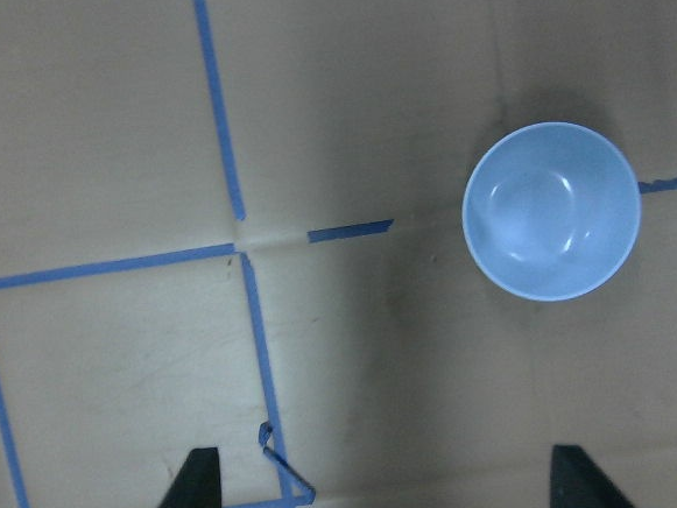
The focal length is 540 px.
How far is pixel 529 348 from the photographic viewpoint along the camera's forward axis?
0.465 metres

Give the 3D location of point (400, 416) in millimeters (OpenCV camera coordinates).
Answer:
(54, 142, 470)

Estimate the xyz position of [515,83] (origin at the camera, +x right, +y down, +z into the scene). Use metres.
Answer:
(0.144, -0.139, 0.439)

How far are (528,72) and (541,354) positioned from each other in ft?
0.779

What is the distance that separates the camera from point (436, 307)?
1.509 feet

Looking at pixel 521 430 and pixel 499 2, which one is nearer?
pixel 499 2

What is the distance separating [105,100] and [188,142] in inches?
2.87

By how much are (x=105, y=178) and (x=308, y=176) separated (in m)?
0.166

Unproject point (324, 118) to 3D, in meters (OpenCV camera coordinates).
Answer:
(-0.011, -0.110, 0.441)

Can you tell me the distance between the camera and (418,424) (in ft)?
1.547

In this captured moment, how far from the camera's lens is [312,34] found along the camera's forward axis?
0.433 m

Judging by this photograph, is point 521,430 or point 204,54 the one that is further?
point 521,430

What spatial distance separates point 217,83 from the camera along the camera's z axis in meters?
0.437

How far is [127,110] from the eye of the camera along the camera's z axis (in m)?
0.439

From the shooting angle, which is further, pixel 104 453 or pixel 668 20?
pixel 104 453

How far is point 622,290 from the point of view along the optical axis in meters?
0.461

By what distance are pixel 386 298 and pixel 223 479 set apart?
215 mm

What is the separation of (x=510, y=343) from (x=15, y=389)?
16.83 inches

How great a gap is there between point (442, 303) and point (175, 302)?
22.6 centimetres

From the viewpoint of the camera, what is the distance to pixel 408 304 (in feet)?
1.507

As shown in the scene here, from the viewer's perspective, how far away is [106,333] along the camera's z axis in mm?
460
